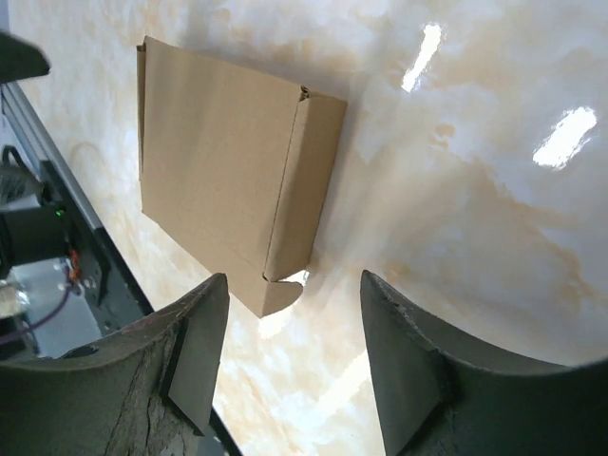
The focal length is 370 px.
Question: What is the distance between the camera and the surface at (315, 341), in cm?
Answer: Roughly 19.5 cm

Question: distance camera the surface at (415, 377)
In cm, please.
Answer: Roughly 8.2 cm

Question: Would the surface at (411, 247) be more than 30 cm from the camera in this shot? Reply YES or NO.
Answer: NO

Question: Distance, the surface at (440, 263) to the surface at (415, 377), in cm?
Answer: Roughly 6.6 cm

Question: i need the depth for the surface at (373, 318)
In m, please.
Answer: Roughly 0.125 m

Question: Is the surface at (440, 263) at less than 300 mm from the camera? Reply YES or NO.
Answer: YES

